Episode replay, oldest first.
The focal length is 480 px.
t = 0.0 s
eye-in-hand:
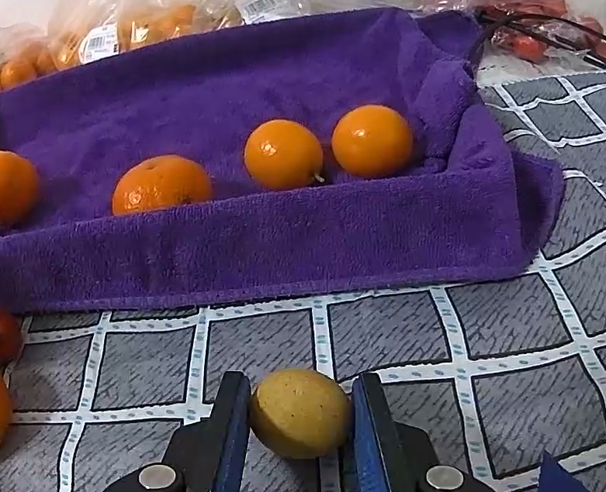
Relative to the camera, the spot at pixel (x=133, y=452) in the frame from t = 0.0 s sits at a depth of 13 cm.
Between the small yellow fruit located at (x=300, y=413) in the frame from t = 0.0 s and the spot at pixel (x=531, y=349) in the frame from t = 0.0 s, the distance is 8 cm.
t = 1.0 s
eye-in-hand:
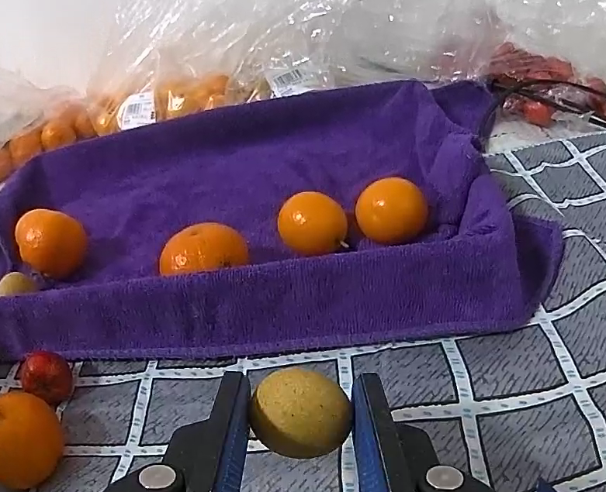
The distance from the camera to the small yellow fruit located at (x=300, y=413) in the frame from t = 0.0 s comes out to 11 cm.
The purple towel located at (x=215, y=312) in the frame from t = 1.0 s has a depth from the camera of 19 cm.
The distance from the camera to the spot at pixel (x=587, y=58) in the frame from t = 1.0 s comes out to 35 cm.
